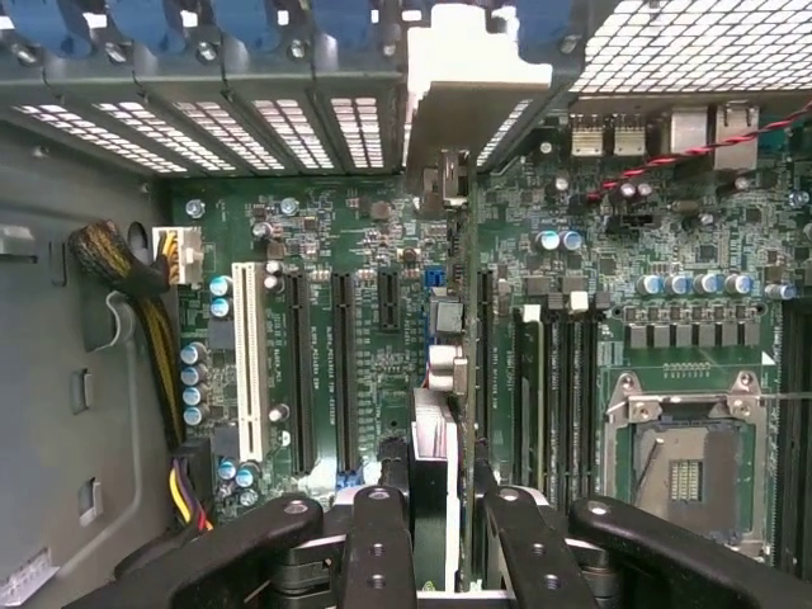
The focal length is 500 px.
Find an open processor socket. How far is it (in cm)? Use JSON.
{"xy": [687, 462], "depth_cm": 23.0}
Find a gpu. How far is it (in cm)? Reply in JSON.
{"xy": [435, 475], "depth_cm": 12.6}
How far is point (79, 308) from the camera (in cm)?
16.6
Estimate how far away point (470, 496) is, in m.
0.12
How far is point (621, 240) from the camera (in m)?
0.22
